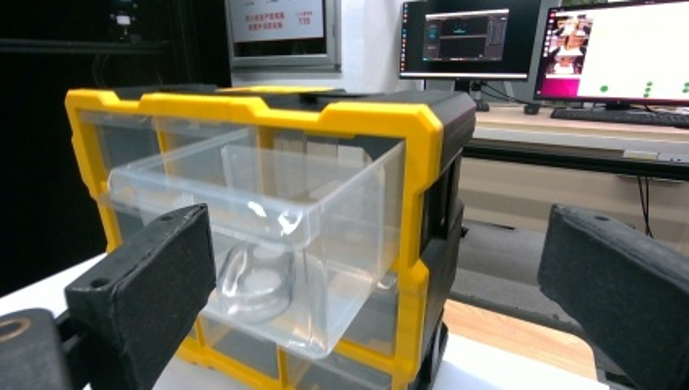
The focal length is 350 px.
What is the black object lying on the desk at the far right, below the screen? A computer keyboard
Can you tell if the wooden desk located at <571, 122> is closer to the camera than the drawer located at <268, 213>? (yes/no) no
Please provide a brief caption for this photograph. Yellow-framed storage cabinet with an open clear drawer
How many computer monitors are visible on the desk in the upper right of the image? Two
